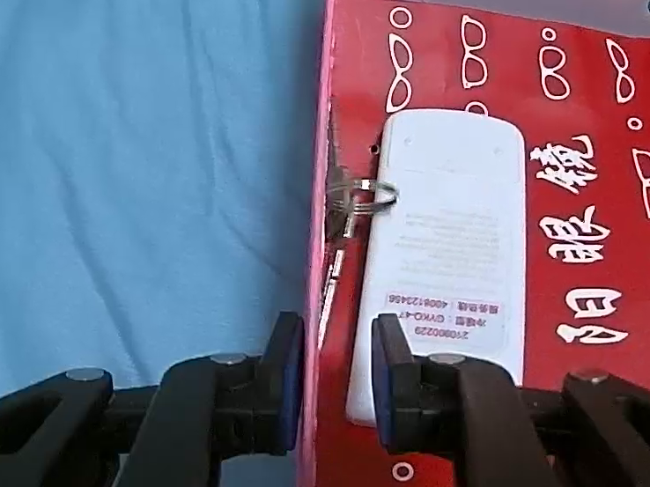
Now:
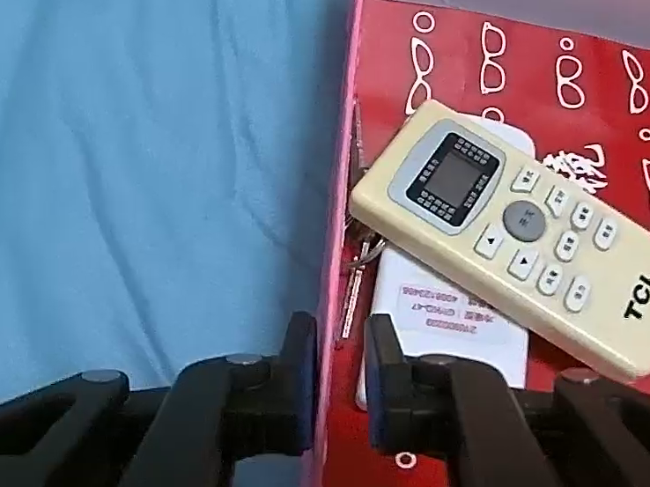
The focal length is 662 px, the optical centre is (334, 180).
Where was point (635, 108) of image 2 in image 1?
[622, 97]
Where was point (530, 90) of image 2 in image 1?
[514, 82]
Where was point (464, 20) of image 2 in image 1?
[442, 14]
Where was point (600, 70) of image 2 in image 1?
[584, 60]
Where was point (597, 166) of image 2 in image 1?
[586, 157]
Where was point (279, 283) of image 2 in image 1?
[264, 297]
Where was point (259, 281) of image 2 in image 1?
[243, 297]
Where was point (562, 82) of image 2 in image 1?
[546, 73]
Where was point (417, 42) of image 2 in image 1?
[394, 38]
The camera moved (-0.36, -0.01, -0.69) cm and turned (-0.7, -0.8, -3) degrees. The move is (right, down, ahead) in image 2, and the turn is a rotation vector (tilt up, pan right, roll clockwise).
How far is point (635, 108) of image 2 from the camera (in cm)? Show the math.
In image 1: (622, 97)
Lens distortion: too large to triangulate
Depth by eye ≈ 28.3 cm
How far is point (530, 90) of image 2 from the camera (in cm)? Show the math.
In image 1: (514, 82)
Lens distortion: too large to triangulate
Depth by eye ≈ 28.3 cm
